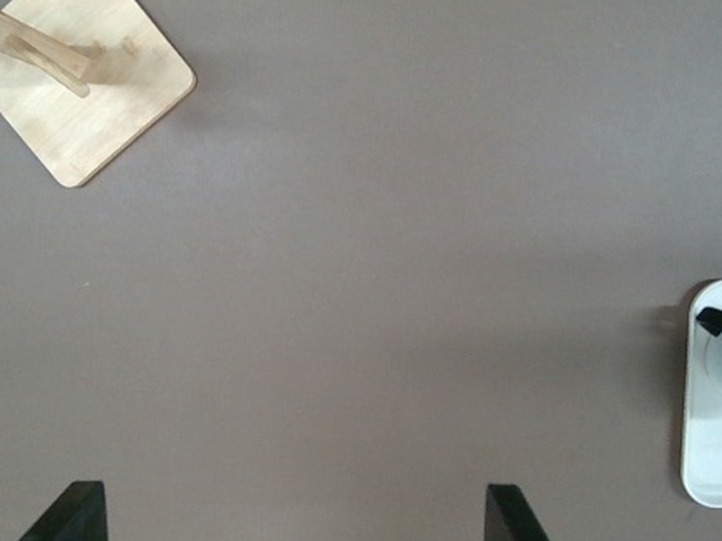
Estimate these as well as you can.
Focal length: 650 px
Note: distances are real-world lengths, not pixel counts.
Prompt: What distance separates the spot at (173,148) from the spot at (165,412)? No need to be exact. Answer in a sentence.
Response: I get 25 centimeters.

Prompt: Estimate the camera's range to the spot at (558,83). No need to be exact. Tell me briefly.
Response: 58 centimeters, roughly.

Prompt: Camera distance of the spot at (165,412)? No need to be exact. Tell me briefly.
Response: Roughly 61 centimeters from the viewpoint.

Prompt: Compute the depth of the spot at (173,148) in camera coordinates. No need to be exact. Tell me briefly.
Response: 58 centimeters, roughly.

